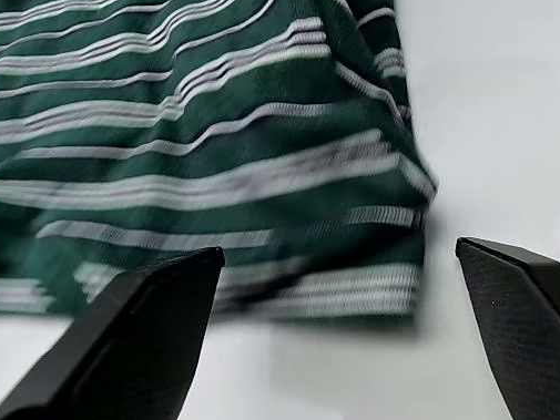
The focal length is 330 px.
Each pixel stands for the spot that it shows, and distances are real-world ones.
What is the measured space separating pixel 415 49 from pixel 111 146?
13.2 centimetres

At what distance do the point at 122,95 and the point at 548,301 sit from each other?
17.5 cm

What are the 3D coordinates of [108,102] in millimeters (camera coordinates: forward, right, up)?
(164, -77, 48)

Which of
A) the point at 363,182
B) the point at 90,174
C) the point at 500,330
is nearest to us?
the point at 500,330

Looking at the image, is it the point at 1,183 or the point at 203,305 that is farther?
the point at 1,183

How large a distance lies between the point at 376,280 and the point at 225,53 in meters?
0.104

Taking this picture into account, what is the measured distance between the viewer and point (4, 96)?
0.192 m

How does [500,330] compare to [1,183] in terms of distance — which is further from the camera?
[1,183]

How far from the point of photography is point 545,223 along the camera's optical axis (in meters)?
0.099

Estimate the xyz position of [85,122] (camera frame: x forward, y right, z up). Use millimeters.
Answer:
(162, -85, 38)

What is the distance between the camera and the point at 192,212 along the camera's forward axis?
0.129 metres

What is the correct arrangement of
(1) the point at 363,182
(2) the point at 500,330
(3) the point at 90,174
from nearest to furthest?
(2) the point at 500,330 < (1) the point at 363,182 < (3) the point at 90,174

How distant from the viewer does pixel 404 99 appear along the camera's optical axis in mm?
127

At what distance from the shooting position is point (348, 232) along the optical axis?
0.103m

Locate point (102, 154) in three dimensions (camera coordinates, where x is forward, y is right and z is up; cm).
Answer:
(15.3, -7.5, 2.3)

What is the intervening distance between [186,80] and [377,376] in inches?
5.30

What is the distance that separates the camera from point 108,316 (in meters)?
0.062

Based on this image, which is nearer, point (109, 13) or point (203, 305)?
point (203, 305)

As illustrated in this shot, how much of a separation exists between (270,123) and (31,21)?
7.40 inches

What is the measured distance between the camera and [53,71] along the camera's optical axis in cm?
19.0

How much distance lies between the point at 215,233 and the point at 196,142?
3.8cm

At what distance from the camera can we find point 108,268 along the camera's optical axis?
12.5cm

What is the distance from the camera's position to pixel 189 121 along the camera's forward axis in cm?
14.2
